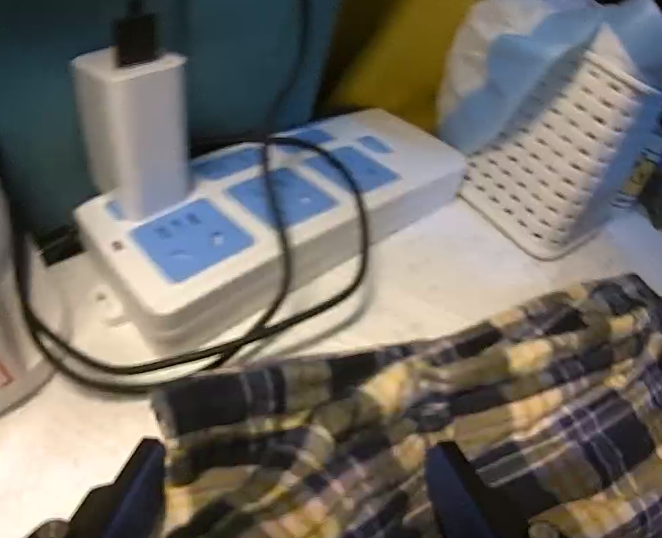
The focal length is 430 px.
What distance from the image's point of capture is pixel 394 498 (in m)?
0.099

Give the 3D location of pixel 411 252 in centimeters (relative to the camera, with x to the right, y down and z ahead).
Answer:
(3.7, -0.8, 19.3)

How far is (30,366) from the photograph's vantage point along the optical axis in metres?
0.108

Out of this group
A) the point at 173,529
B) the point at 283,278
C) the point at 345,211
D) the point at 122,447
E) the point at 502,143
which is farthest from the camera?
the point at 502,143

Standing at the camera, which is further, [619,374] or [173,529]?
[619,374]

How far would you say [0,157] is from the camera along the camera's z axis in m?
0.120

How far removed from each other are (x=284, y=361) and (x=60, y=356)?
0.249ft

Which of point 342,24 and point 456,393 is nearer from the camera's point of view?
point 456,393

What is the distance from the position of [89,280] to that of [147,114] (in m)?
0.071

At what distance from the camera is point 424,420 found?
0.387 feet

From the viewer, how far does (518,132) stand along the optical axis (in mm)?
196

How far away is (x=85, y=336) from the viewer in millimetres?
133

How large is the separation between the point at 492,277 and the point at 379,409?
4.21 inches

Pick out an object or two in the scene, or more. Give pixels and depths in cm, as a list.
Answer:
- plaid pants (368, 504): 9.6 cm
- power strip (263, 225): 15.2 cm

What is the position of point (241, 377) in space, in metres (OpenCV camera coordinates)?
(-0.023, 0.028, 0.107)

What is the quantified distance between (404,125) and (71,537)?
0.243 metres

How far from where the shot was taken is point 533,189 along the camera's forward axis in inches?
7.93

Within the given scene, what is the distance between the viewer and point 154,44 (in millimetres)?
116
